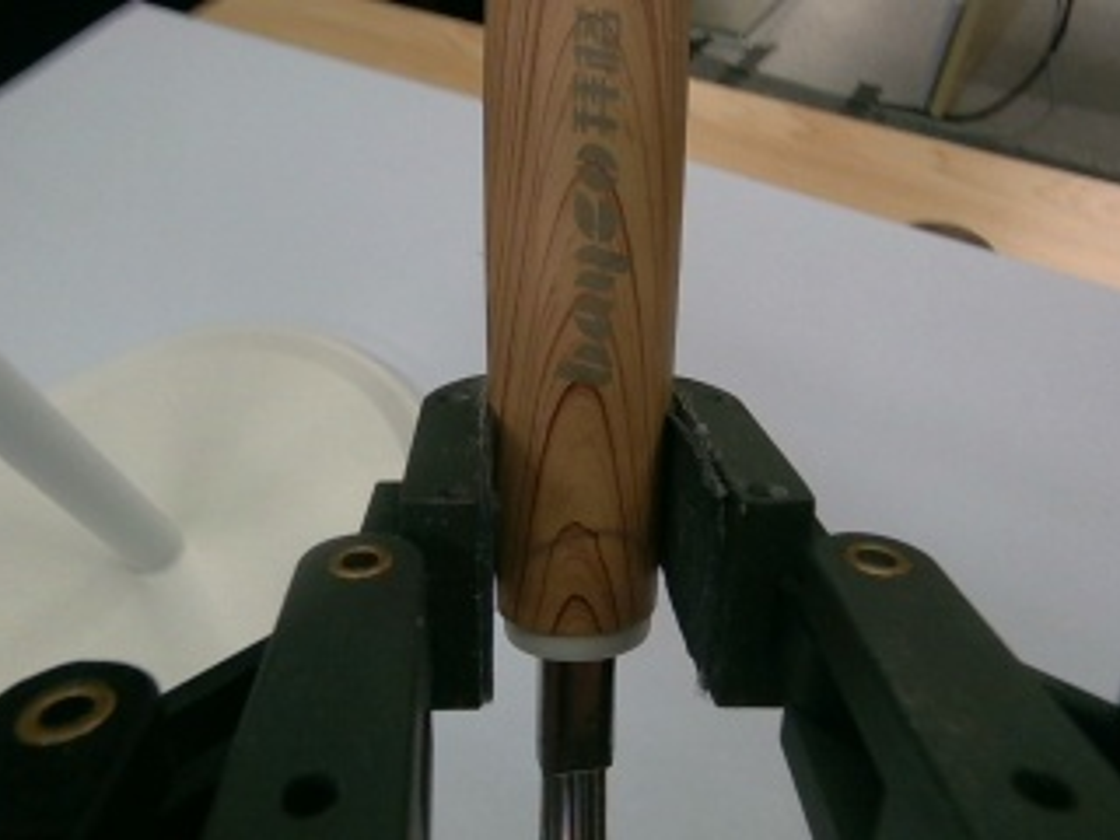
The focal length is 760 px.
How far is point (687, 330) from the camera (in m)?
0.315
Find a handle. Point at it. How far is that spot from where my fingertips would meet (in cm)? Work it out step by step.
Where the fingertips would meet: pixel (591, 463), depth ≈ 11.2 cm
Handle: pixel (586, 57), depth ≈ 8.2 cm
Forward = object depth − fingertip depth = 8.2 − 11.2 = -3.0 cm
Right of the fingertips ≈ -0.3 cm
Down from the fingertips ≈ -4.6 cm
Total distance = √(forward² + right² + down²) = √((-3.0)² + (-0.3)² + (-4.6)²) = 5.5 cm
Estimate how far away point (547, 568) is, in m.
0.094
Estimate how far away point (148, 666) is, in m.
0.243
